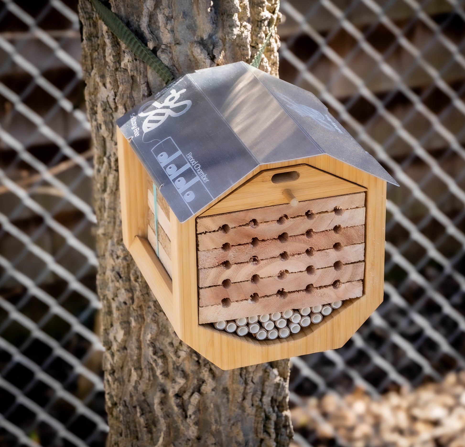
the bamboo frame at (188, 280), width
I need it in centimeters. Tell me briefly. Around 19.5 cm, I'd say.
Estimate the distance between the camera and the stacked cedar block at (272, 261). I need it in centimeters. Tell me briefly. Estimated at 87.9 cm.
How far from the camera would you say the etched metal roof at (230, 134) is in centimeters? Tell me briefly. Close to 85.0 cm.
